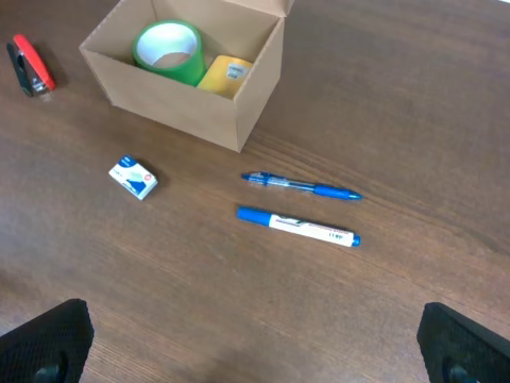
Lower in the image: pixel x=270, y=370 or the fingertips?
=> Pixel x=270, y=370.
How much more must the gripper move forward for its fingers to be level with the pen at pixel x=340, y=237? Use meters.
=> ~0.252 meters.
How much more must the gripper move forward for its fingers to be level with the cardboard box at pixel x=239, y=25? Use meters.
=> ~0.404 meters.
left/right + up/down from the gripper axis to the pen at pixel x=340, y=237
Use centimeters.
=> Right 9.1 centimeters / down 13.3 centimeters.
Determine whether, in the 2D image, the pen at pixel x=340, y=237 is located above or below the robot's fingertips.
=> Above.
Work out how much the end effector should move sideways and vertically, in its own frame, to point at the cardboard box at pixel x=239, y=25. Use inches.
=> Left 0.9 inches / up 3.2 inches.
